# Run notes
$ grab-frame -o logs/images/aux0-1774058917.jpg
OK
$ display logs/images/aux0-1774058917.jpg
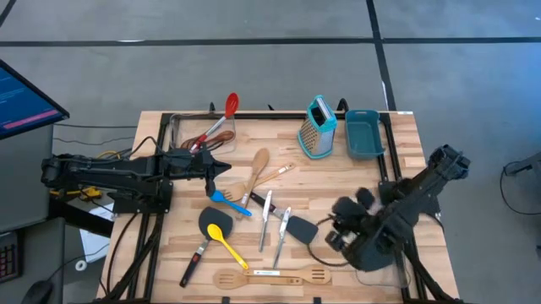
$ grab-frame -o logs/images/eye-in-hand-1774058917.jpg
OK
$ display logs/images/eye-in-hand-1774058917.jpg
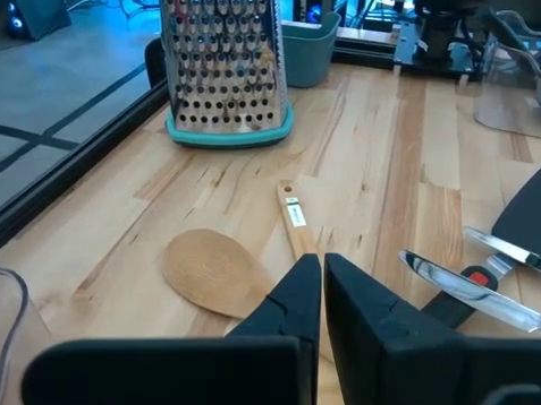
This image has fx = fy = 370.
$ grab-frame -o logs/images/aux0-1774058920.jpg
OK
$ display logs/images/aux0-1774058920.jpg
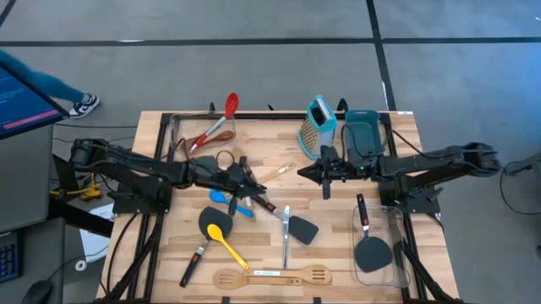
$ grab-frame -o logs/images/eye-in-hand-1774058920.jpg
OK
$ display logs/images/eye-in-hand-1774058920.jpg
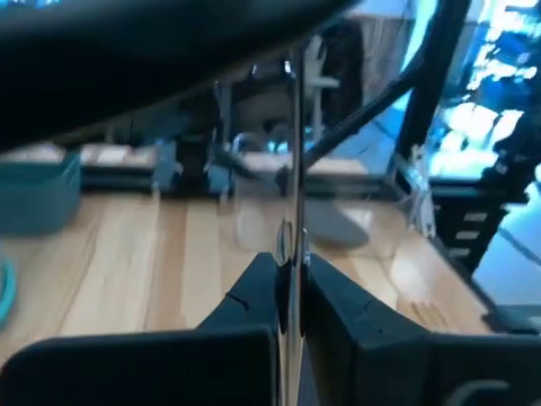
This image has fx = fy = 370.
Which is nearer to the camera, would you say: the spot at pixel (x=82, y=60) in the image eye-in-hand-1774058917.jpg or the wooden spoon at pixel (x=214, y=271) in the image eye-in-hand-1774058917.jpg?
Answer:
wooden spoon at pixel (x=214, y=271) in the image eye-in-hand-1774058917.jpg
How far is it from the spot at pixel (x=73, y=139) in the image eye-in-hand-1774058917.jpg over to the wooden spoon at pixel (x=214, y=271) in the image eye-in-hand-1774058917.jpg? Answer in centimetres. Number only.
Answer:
201.6
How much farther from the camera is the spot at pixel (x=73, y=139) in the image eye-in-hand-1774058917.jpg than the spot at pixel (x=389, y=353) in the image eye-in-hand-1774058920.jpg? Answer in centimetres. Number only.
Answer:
196.4
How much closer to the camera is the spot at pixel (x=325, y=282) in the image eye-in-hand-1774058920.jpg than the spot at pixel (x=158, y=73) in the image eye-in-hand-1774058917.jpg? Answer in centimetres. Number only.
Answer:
54.3
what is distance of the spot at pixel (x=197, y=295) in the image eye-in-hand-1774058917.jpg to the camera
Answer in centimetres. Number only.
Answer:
29.6
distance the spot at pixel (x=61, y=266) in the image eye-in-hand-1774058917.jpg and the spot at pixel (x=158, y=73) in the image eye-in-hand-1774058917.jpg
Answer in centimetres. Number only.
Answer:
40.6
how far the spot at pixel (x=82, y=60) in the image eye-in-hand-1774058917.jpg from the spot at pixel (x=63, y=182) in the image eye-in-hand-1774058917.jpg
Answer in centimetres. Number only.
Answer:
288.5
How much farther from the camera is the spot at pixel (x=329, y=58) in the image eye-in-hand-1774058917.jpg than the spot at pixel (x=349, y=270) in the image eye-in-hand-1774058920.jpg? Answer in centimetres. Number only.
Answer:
9.1
